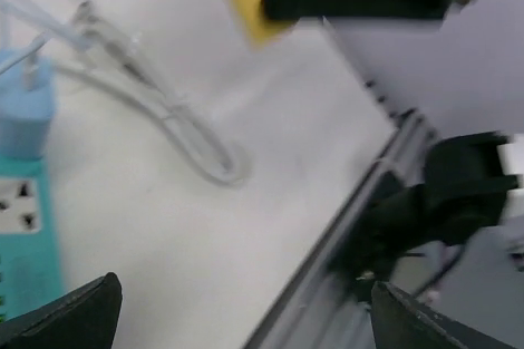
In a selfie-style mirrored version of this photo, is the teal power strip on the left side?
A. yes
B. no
B.
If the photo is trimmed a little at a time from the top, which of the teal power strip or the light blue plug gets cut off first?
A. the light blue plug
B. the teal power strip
A.
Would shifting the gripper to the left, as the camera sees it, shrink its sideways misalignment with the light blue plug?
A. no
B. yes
B.
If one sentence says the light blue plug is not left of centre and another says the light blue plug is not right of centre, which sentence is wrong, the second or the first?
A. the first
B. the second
A.
